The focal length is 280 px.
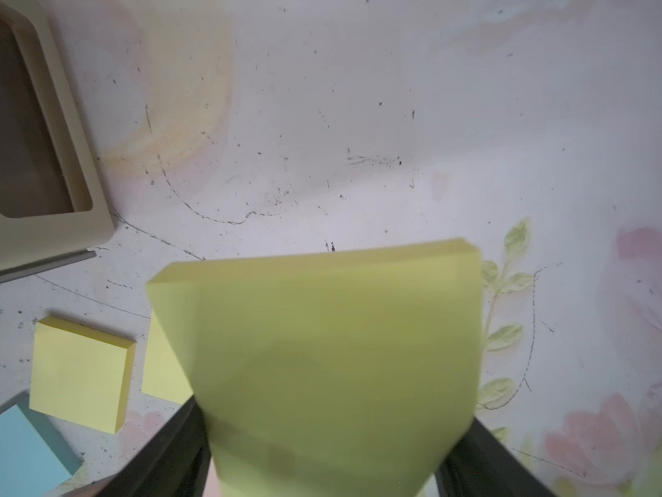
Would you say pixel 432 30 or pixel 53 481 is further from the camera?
pixel 53 481

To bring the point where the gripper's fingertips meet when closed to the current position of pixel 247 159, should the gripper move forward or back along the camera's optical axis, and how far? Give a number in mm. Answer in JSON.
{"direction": "forward", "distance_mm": 103}

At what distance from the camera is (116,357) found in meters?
0.216

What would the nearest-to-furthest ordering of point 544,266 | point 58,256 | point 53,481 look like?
point 58,256 < point 544,266 < point 53,481

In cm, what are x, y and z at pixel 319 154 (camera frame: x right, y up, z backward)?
(-0.9, 6.3, -19.8)

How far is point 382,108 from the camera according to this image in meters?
0.193

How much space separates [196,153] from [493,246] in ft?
0.744

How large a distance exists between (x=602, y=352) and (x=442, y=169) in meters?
0.181

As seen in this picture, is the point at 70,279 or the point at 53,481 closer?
the point at 70,279

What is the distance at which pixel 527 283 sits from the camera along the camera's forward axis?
215 millimetres

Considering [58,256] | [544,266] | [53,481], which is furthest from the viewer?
[53,481]

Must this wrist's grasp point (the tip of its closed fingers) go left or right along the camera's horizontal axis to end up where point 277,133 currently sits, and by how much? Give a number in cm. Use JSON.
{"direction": "left", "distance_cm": 3.4}

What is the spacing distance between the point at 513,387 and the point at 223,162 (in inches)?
10.88

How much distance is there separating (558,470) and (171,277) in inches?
13.02

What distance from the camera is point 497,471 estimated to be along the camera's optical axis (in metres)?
0.067

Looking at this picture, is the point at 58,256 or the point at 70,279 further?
the point at 70,279

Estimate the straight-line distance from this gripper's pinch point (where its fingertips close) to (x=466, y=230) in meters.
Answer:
0.164

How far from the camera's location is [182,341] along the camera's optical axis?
70 millimetres

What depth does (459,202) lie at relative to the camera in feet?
0.671

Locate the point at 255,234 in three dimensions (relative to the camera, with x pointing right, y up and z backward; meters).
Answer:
(-0.058, 0.010, -0.208)

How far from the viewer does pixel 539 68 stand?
0.189 m

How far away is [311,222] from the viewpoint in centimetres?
20.7

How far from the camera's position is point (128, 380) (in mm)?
229

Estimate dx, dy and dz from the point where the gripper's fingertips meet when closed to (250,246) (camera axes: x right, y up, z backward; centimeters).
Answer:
(-5.8, 5.1, -11.4)

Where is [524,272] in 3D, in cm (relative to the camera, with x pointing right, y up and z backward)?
(14.2, -1.6, -21.4)

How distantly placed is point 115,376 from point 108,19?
249 mm

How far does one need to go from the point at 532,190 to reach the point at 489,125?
0.053 meters
